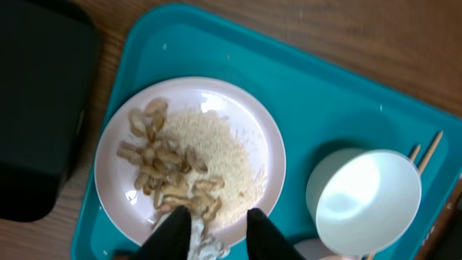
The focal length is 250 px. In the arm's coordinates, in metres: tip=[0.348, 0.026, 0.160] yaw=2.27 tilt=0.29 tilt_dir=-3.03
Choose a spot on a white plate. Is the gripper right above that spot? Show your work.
White plate: pixel (202, 94)
Spot straight below the gripper: (192, 131)
Offset right in the picture ≈ 0.010 m
Offset up in the picture ≈ 0.036 m
Picture right, in the arm's axes = (cos(yaw), sin(yaw)) = (cos(2.27), sin(2.27)) = (-0.644, 0.765)
Picture up, in the arm's axes = (-sin(yaw), cos(yaw)) = (-0.765, -0.644)
Move = offset right × picture right + offset up × picture up = 0.010 × (-0.644, 0.765) + 0.036 × (-0.765, -0.644) = (-0.034, -0.016) m
New position = tip + move = (0.348, 0.026) + (-0.034, -0.016) = (0.314, 0.010) m
Length of the move = √((-0.034)² + (-0.016)²) = 0.038 m
Lined up (within 0.02 m)? 0.038 ≥ 0.02, so no
